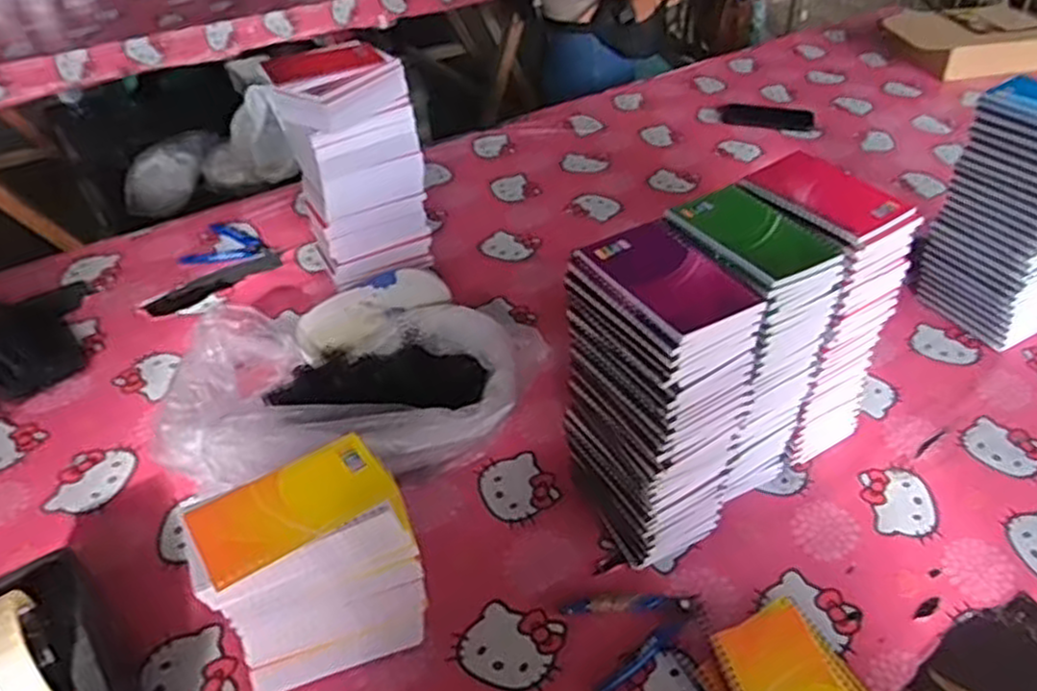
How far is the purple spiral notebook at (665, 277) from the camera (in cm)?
57.6
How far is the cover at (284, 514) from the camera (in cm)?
54.6
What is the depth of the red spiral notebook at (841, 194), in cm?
66.9
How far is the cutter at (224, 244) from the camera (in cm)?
107.6
